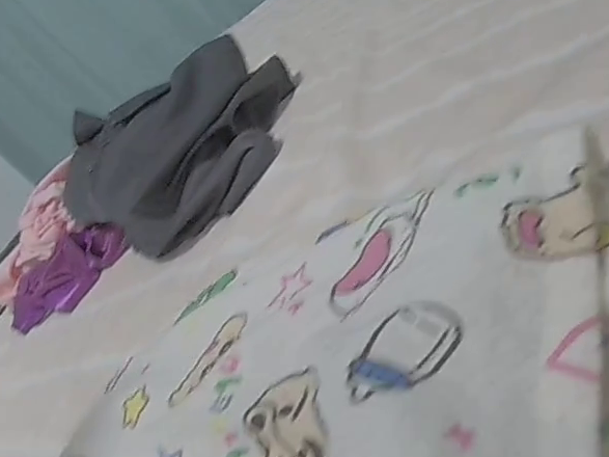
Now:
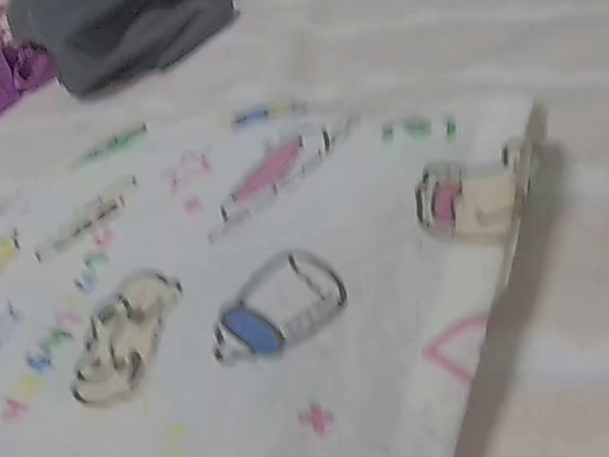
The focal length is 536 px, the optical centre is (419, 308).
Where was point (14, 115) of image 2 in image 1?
[99, 291]
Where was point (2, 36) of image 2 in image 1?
[65, 225]
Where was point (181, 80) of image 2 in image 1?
[250, 216]
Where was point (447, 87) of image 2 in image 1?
[503, 143]
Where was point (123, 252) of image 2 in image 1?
[254, 370]
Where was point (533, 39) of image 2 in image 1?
[566, 75]
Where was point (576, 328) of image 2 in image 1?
out of view
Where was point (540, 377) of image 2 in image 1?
out of view
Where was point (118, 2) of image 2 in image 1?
[168, 163]
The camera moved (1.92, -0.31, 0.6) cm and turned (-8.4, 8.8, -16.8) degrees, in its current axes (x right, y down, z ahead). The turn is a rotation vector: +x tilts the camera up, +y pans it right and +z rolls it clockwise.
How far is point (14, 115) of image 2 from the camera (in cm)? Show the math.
Same point in image 1: (99, 291)
Lens distortion: too large to triangulate
Depth by eye ≈ 42.7 cm
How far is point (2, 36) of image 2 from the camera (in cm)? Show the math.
Same point in image 1: (65, 225)
Lens distortion: too large to triangulate
Depth by eye ≈ 45.9 cm
